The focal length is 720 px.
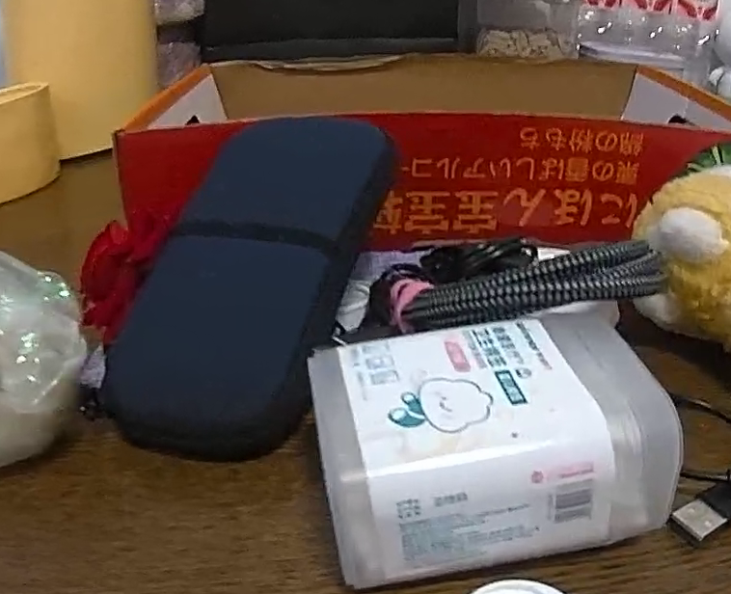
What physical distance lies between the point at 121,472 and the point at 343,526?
0.315 ft

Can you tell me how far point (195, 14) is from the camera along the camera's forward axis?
2.253 ft

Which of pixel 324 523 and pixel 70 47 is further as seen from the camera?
pixel 70 47

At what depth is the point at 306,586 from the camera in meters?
0.167

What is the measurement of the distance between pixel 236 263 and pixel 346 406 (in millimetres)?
86

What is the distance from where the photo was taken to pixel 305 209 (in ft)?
0.803

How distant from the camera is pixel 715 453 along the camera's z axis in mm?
204

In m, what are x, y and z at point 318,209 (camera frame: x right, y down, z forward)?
(-0.016, -0.030, 0.245)

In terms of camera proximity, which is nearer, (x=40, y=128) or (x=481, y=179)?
(x=481, y=179)

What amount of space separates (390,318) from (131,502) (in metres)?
0.104

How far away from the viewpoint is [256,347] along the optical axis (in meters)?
0.214

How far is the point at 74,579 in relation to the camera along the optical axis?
0.173 metres

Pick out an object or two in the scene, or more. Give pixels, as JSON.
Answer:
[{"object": "clear plastic swab box", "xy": [498, 447]}]

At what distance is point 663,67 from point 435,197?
0.502 metres

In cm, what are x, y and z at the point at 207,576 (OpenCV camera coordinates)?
(-4.2, 7.0, 17.2)

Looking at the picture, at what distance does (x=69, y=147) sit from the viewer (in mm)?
562

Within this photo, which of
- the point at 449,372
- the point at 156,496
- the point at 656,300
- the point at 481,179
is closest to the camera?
the point at 449,372

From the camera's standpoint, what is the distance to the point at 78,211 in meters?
0.445
